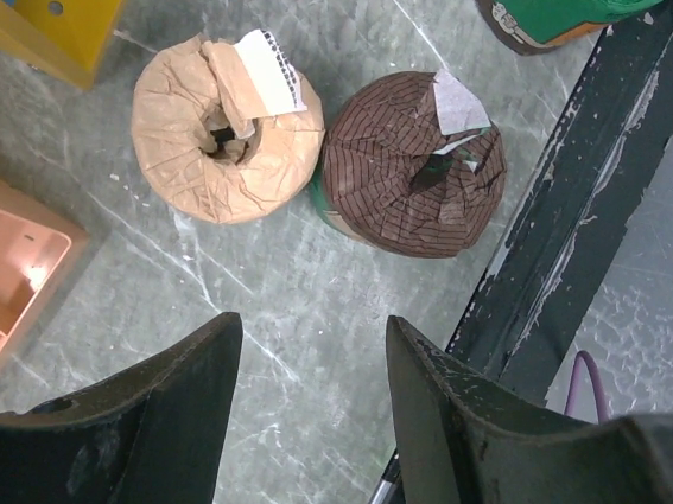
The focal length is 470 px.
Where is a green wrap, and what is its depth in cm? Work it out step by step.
Pixel: (412, 161)
Edges: (385, 250), (445, 71)
Size in pixels = √((445 − 385)² + (250 − 71)²) = 189 px
Real size ≈ 10.8 cm
Depth = focal length × real size ÷ size in pixels = 470 × 10.8 ÷ 189 = 26.9 cm
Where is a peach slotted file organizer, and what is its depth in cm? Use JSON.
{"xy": [0, 280], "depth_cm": 35.4}
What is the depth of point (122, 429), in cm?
7.3
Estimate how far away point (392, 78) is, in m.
0.276
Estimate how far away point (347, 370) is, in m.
0.423
